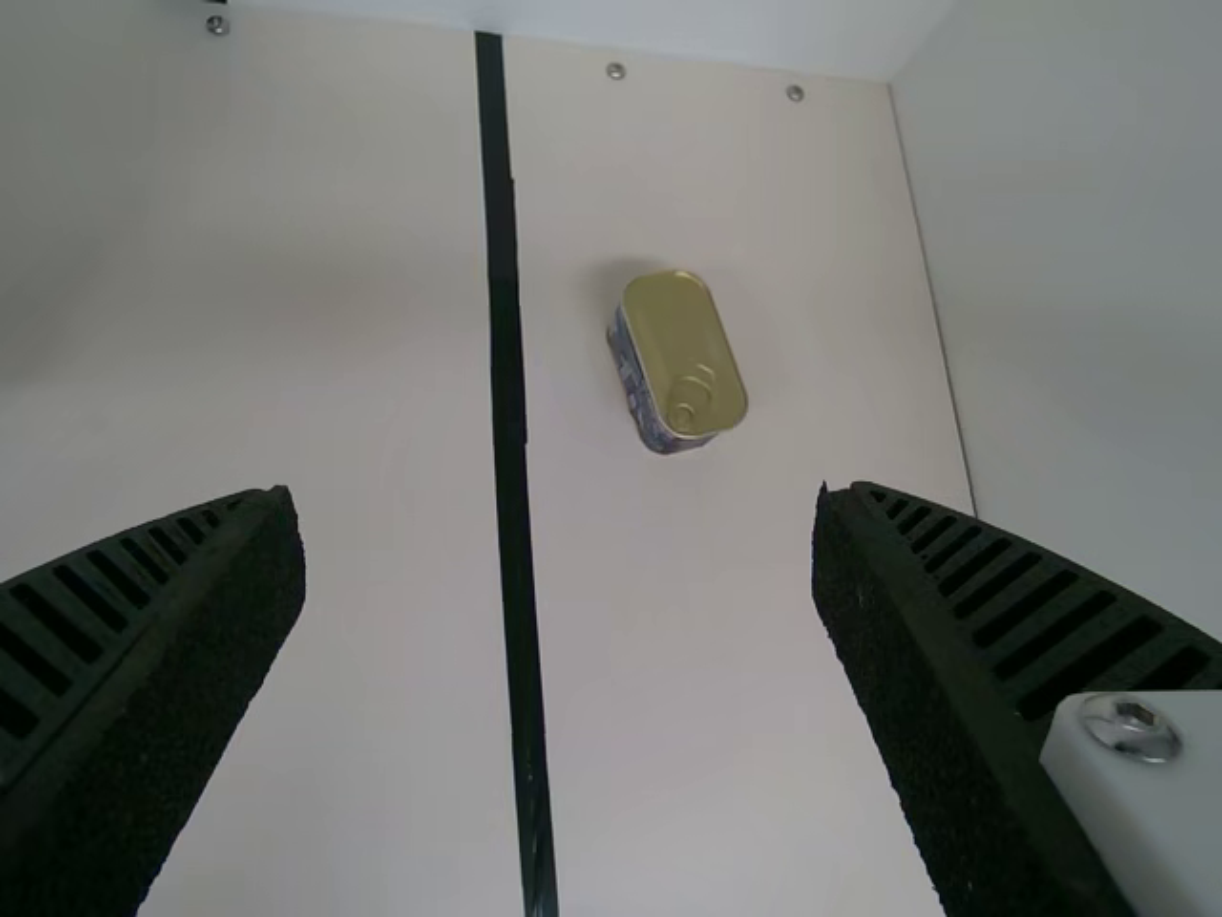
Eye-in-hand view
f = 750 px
Not the length, the width: how wide is the can?
1) 5.3 inches
2) 2.6 inches
2) 2.6 inches
Say the depth of the can.
1) 8.2 inches
2) 34.5 inches
3) 70.9 inches
4) 16.8 inches
4) 16.8 inches
I'd like the real length of the can, please.
1) 4.1 inches
2) 8.6 inches
3) 18.3 inches
4) 38.7 inches
1) 4.1 inches
